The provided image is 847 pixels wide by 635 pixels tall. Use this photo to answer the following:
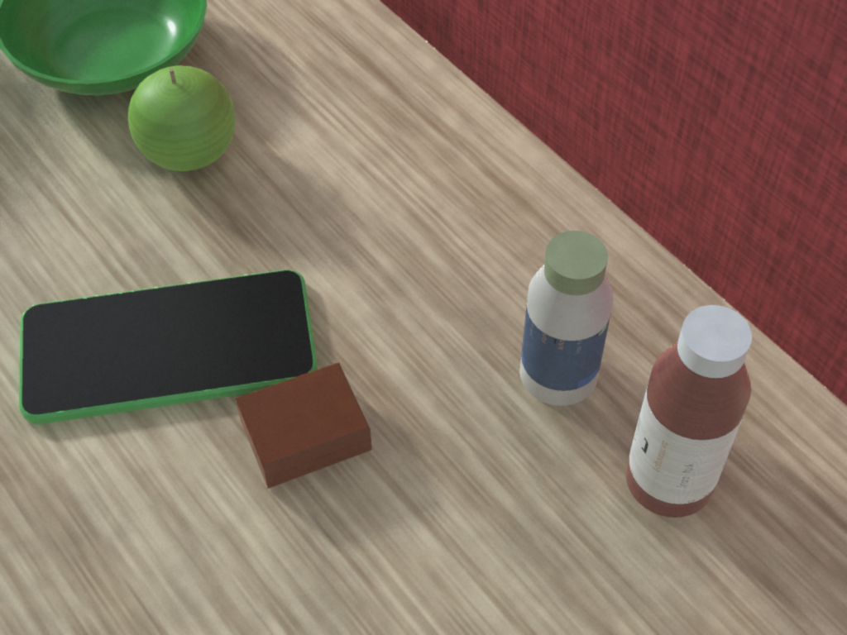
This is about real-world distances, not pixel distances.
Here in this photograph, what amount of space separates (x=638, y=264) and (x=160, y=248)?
0.282 meters

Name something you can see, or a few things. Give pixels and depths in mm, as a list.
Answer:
- bowl (98, 40): 843 mm
- bottle (567, 320): 618 mm

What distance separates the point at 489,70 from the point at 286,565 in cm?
65.9

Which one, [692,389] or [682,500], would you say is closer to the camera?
[692,389]

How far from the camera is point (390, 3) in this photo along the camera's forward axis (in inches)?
49.42

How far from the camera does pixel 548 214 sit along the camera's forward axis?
75.7 cm

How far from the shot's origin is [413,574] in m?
0.622

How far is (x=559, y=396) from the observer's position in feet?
2.201

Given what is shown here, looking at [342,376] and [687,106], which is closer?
[342,376]

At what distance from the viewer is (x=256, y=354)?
2.260 feet

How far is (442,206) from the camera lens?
0.762 metres

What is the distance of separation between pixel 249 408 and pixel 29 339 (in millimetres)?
140

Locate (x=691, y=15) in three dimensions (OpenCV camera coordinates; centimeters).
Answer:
(19.2, -21.6, 89.7)

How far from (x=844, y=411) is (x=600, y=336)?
0.148m

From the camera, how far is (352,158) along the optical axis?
78.5 cm

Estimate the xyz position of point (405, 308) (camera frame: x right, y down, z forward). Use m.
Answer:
(-0.010, -0.005, 0.717)

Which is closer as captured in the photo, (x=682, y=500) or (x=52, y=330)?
(x=682, y=500)

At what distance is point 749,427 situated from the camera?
67.0 cm
